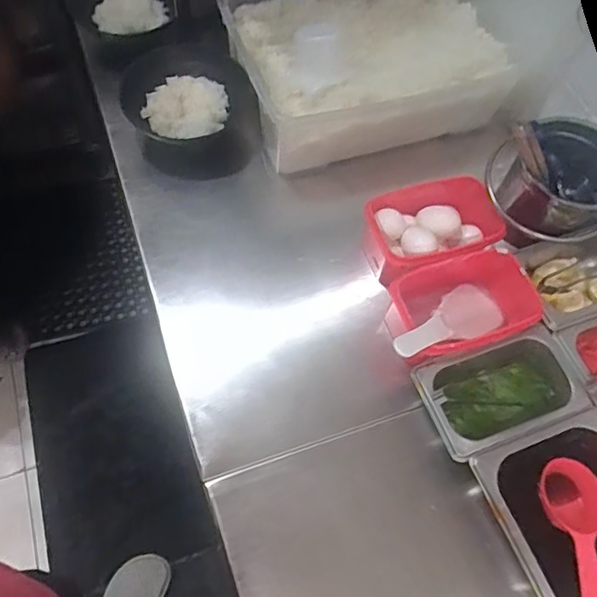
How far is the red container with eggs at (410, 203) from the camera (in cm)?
71.2
